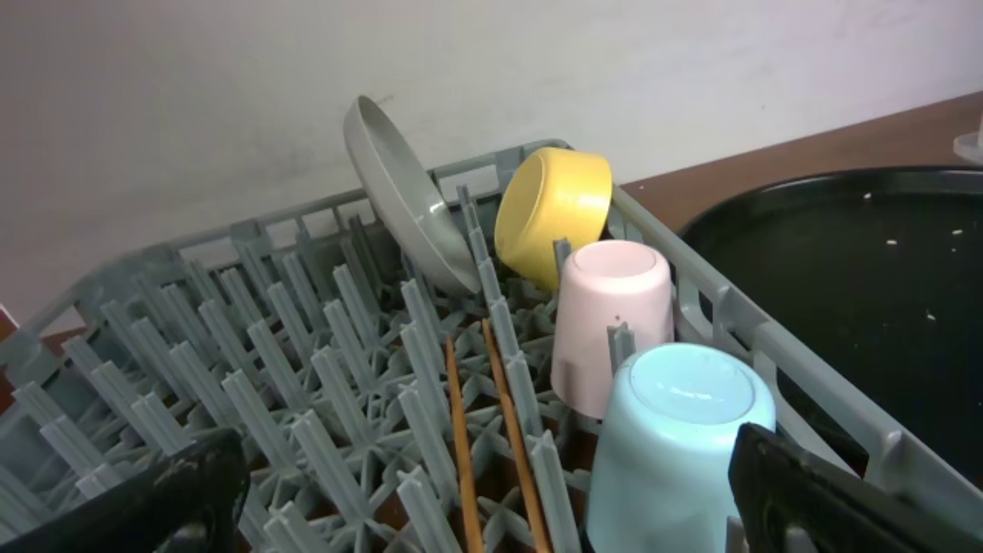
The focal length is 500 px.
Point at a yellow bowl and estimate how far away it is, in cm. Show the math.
Location: (558, 192)
Endpoints: (522, 273), (583, 152)
Size in pixels = √((583 − 522)² + (273 − 152)²) = 136 px
True size ≈ 10.3 cm
Distance = focal length × true size / size in pixels = 500 × 10.3 / 136 = 37.9 cm
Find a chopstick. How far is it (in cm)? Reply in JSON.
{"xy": [466, 473], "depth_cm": 27.4}
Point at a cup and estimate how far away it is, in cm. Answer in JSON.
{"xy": [687, 394], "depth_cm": 18.1}
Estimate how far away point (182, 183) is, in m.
0.569
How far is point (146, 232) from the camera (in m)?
0.591
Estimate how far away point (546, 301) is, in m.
0.411
